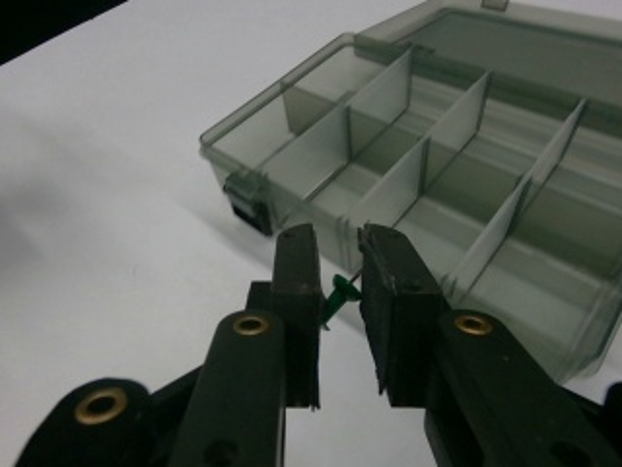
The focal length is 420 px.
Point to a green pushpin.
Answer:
(341,292)

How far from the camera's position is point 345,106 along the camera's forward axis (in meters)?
0.222

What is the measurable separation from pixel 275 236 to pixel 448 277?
0.103 metres

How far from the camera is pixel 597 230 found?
173mm

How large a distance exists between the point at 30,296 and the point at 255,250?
0.410ft

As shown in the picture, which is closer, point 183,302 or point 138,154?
point 183,302

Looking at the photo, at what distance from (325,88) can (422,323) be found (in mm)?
236

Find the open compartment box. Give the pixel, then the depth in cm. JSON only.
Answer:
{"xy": [514, 176], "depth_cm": 18.2}

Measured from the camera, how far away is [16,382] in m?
0.194

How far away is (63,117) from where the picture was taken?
33.0 centimetres

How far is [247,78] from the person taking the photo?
33.1 cm

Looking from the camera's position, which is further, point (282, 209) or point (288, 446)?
point (282, 209)

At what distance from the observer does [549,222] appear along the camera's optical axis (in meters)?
0.187

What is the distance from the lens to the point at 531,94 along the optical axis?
21.8cm

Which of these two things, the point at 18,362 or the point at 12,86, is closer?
the point at 18,362

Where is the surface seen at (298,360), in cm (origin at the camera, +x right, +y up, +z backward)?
(-0.2, -2.2, -7.4)

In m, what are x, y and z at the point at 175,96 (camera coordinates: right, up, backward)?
(-0.106, 0.107, -0.328)

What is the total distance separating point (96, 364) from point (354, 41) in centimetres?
24.0

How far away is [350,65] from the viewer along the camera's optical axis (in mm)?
288
